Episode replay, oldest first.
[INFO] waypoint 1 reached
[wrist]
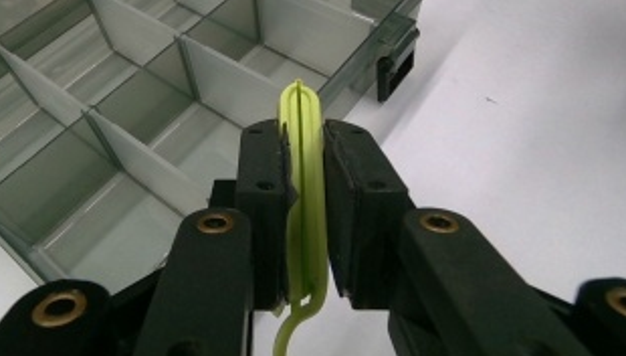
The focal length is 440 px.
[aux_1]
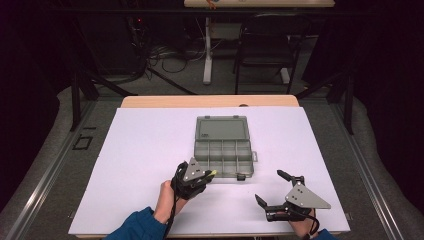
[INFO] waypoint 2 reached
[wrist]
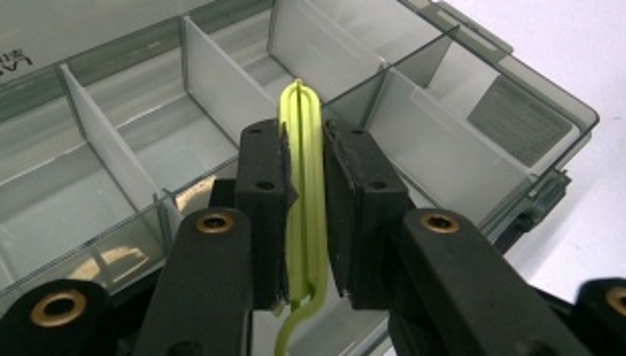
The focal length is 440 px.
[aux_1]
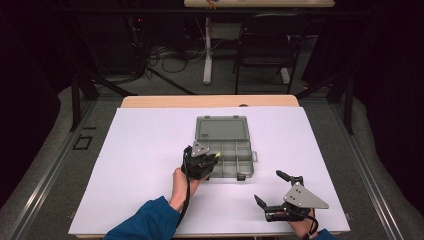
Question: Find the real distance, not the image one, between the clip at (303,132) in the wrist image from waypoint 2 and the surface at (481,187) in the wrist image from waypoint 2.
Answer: Straight line: 3.6 inches.

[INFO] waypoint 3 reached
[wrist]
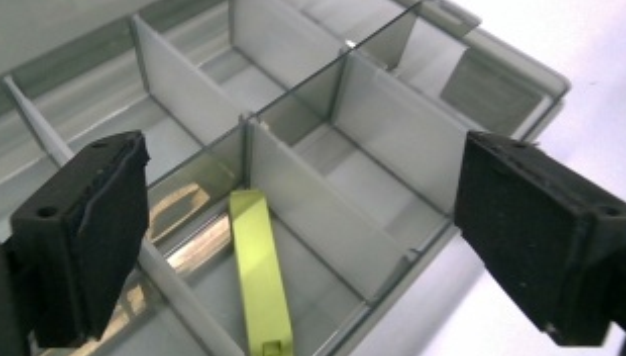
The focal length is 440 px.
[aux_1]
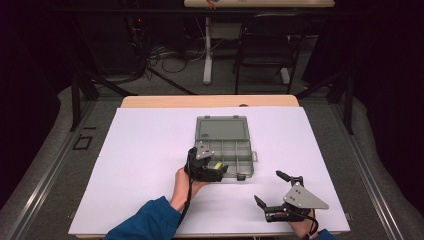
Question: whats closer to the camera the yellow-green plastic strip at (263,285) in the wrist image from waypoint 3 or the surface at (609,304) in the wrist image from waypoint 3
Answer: The surface at (609,304) in the wrist image from waypoint 3, I think.

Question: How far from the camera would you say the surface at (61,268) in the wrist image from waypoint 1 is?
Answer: Looks like 6.4 inches.

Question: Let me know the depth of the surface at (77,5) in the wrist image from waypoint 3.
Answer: It's 8.2 inches away.

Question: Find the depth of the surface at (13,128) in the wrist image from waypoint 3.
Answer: Somewhere near 6.1 inches.

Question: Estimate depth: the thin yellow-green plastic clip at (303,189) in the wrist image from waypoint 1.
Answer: The thin yellow-green plastic clip at (303,189) in the wrist image from waypoint 1 sits about 3.8 inches away.

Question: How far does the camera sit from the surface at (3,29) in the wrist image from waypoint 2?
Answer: About 7.6 inches.

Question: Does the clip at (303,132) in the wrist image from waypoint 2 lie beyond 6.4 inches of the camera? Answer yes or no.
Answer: no

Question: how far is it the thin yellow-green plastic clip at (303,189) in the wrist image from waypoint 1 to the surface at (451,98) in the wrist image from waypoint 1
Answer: Approximately 5.5 inches.

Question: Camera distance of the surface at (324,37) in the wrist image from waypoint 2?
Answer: Roughly 7.2 inches.

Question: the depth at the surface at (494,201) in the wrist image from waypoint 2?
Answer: About 6.4 inches.

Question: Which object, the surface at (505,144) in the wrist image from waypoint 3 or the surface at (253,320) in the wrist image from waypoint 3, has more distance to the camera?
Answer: I'd go with the surface at (253,320) in the wrist image from waypoint 3.

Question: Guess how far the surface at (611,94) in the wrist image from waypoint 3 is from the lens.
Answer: 9.0 inches, roughly.

